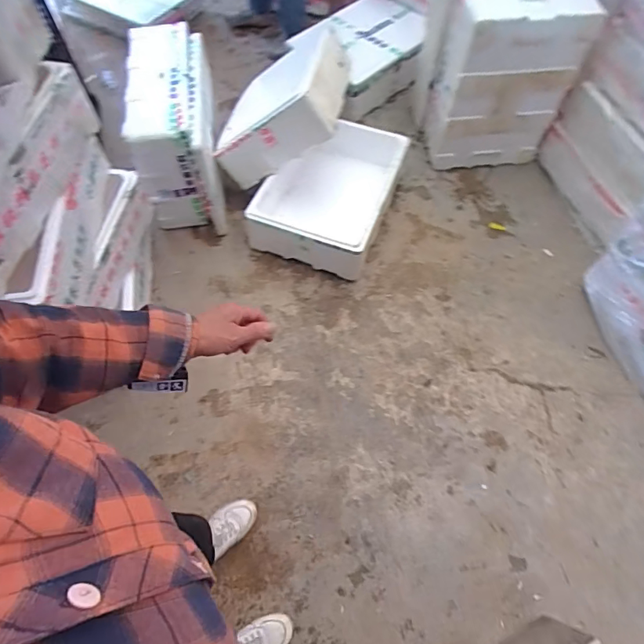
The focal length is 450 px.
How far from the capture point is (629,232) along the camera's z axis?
1.35 meters

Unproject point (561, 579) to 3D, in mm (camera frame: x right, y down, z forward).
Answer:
(613, 659, 1158)

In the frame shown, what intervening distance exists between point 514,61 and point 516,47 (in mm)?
42

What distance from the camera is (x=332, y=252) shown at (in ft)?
4.94

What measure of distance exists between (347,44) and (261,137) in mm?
741

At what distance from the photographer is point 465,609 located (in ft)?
3.67

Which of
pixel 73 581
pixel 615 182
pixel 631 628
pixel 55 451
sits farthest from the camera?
pixel 615 182

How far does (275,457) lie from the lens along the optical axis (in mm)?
1292

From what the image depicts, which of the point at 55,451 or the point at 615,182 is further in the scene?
the point at 615,182

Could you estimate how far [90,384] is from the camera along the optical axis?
0.45 metres

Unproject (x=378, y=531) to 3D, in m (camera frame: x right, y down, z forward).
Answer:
(0.150, 0.558, 1.206)

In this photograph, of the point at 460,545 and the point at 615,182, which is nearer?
the point at 460,545

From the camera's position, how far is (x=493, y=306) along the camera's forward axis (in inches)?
60.57

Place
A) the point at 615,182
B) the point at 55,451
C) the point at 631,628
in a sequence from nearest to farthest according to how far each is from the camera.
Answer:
1. the point at 55,451
2. the point at 631,628
3. the point at 615,182

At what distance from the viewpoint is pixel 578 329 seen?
1.49m

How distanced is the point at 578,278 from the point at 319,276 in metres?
0.92

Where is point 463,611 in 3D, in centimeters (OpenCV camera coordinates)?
(34.9, 71.2, 111.5)

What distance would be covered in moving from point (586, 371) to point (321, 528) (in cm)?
95.2

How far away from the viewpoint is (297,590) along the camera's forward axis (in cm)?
113.5

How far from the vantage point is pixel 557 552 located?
1.19 meters

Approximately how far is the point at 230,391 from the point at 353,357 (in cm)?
39.7

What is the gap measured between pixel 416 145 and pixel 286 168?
0.67m

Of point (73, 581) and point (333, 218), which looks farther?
point (333, 218)
